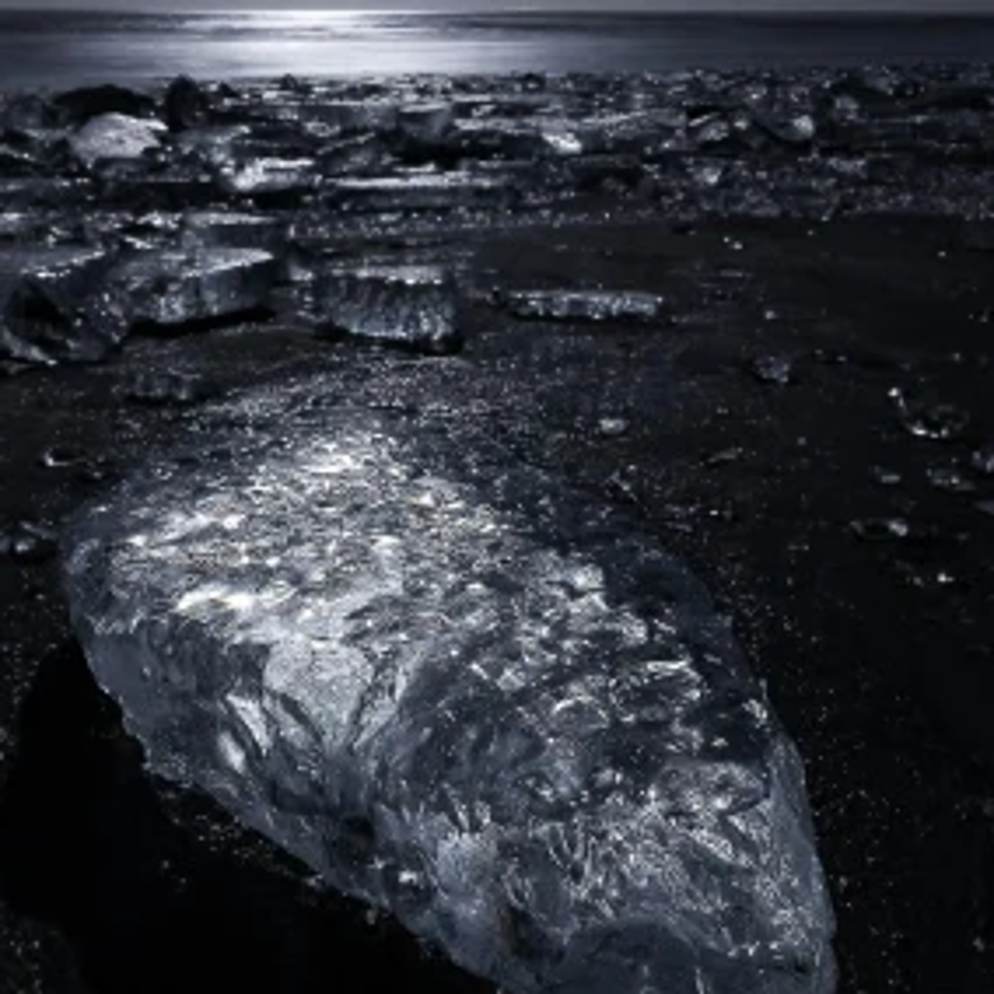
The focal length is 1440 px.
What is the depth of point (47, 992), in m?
0.634
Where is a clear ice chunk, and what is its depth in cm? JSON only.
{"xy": [470, 719], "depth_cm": 68.2}
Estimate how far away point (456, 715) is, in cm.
68.4
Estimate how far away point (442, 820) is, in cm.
65.0
